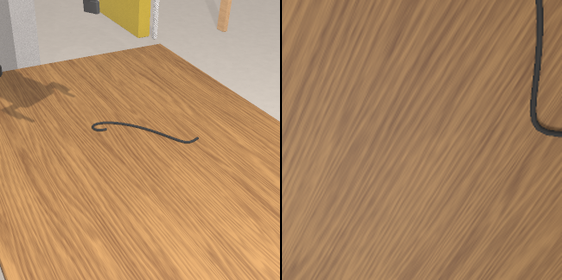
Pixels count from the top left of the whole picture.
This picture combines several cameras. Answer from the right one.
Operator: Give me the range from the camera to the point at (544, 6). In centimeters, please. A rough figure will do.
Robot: 38 cm.
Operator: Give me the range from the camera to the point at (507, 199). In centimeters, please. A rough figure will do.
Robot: 47 cm.
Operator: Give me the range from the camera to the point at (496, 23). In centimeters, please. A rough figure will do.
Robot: 38 cm.
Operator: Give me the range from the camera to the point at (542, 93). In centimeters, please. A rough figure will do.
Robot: 42 cm.
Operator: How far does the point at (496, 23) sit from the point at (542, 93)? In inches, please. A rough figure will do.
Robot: 3 in.
